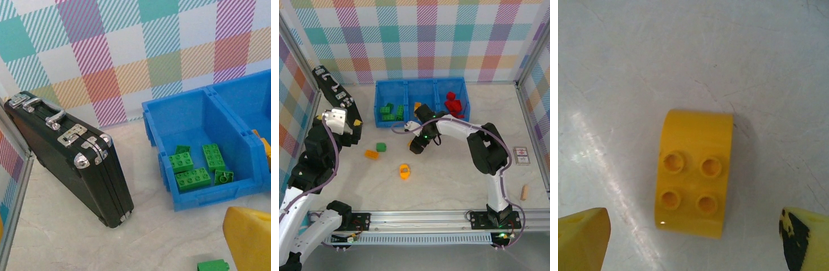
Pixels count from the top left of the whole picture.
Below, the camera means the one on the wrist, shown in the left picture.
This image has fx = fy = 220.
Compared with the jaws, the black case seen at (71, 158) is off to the left.
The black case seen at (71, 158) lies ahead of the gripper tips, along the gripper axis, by 7 inches.
